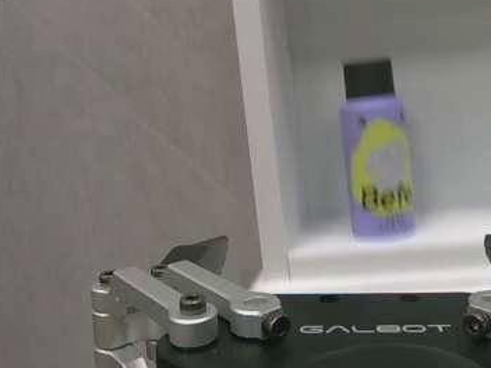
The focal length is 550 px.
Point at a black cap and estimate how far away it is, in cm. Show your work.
Pixel: (368, 78)
Opposite edges: (344, 81), (393, 76)
Apparent size = sqrt((393 - 344)**2 + (81 - 76)**2) = 49 px
Real size ~ 3.5 cm
Distance = focal length * real size / apparent size = 550 * 3.5 / 49 = 39.3 cm
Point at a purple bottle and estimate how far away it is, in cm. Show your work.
Pixel: (374, 134)
Opposite edges: (367, 61), (386, 236)
Apparent size = sqrt((386 - 367)**2 + (236 - 61)**2) = 176 px
Real size ~ 12.4 cm
Distance = focal length * real size / apparent size = 550 * 12.4 / 176 = 38.8 cm
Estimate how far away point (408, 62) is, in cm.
45.5
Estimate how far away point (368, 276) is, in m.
0.36
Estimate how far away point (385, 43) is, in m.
0.46
